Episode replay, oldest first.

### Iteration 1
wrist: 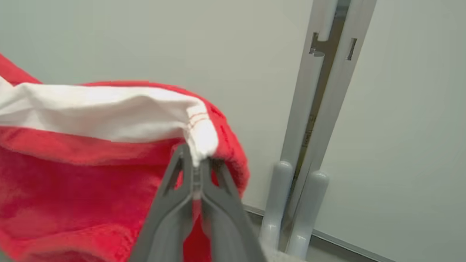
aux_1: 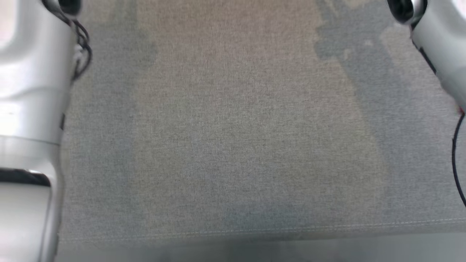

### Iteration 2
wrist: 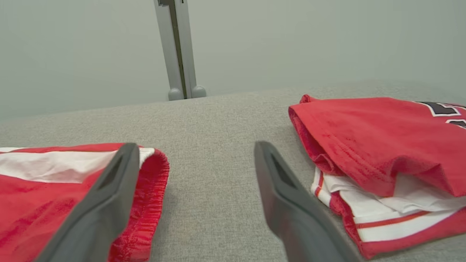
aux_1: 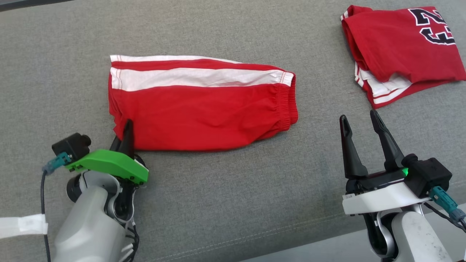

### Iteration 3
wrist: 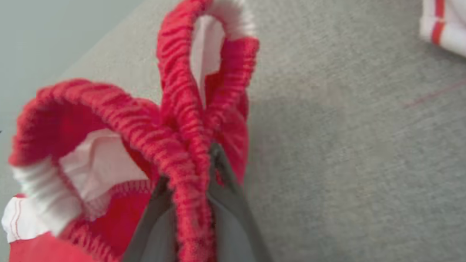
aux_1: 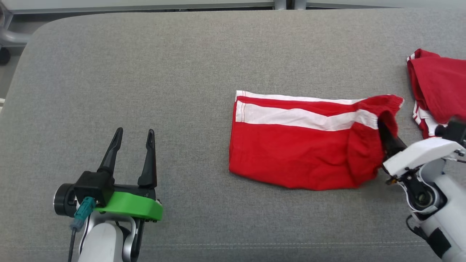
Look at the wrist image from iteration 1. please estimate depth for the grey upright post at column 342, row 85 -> Roughly 19.8 in.
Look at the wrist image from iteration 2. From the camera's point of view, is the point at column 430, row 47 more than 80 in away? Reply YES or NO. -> NO.
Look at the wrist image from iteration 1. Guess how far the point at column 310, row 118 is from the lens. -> Roughly 21.5 in.
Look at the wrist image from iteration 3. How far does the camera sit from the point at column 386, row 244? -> Roughly 4.8 in.
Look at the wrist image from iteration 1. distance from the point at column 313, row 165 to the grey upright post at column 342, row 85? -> Roughly 6.4 in.
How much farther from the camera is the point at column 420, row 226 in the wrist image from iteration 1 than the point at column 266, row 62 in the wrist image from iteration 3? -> 15.1 in.
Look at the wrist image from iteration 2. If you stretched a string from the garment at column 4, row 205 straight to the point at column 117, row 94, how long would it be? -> Roughly 24.8 in.
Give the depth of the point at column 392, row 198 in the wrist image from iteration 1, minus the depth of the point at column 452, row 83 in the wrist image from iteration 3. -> 17.2 in.
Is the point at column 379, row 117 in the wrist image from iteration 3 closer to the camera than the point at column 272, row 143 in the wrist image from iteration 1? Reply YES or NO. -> YES.
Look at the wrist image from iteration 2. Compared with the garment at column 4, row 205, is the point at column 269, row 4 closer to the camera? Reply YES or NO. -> NO.
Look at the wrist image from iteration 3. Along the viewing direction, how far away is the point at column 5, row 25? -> Roughly 26.8 in.
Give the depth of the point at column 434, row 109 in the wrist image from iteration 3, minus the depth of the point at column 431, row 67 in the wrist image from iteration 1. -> -12.7 in.
